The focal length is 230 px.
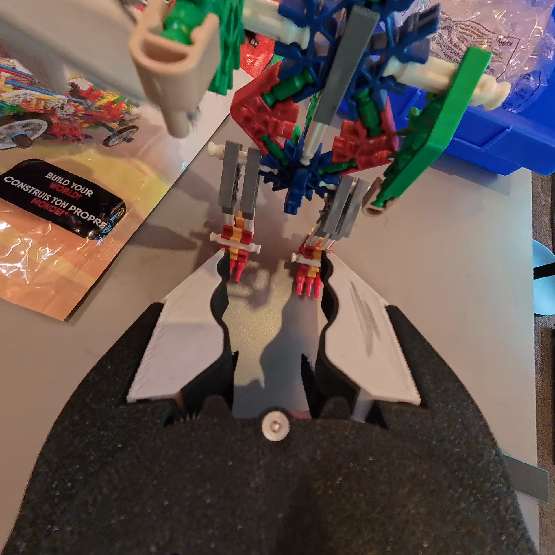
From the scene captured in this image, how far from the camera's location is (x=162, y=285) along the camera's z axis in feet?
0.50

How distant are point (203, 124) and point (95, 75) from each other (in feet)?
0.47

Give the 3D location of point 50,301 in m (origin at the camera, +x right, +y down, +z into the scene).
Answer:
(-0.128, 0.013, 0.131)

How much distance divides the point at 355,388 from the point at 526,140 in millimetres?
248

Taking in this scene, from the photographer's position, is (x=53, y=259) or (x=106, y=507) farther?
(x=53, y=259)

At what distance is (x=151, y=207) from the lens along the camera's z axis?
16.2 cm

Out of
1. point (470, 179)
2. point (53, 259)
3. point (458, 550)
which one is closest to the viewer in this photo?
point (458, 550)

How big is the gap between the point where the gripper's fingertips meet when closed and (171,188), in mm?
96

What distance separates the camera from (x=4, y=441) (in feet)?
0.39

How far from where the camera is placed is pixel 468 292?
190mm

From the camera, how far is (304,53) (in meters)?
0.06

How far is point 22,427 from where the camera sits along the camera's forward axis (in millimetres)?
121

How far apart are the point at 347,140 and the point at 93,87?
20.8cm

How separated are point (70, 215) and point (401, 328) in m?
0.19

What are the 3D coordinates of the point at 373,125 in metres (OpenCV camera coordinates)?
(0.033, -0.051, 0.079)

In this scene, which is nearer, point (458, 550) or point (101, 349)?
point (458, 550)

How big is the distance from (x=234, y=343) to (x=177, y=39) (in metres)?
0.14

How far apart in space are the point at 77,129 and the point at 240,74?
14.0cm

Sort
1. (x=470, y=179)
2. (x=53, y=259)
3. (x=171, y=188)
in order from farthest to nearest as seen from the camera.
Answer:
(x=470, y=179)
(x=171, y=188)
(x=53, y=259)

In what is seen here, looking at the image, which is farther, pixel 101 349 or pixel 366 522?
pixel 101 349

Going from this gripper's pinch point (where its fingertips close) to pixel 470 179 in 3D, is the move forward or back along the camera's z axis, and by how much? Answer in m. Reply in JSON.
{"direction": "forward", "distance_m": 0.073}

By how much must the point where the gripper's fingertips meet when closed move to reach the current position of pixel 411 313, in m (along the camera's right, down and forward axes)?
(0.100, 0.042, 0.023)

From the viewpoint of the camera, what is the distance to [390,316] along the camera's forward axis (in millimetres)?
87

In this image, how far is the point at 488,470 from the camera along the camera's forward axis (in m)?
0.05

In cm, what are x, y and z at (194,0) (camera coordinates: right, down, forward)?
(-1.6, -5.3, 4.4)

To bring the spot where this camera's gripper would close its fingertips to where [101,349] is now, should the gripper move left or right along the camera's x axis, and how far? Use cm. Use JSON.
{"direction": "left", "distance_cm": 10.4}

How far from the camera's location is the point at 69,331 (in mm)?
137
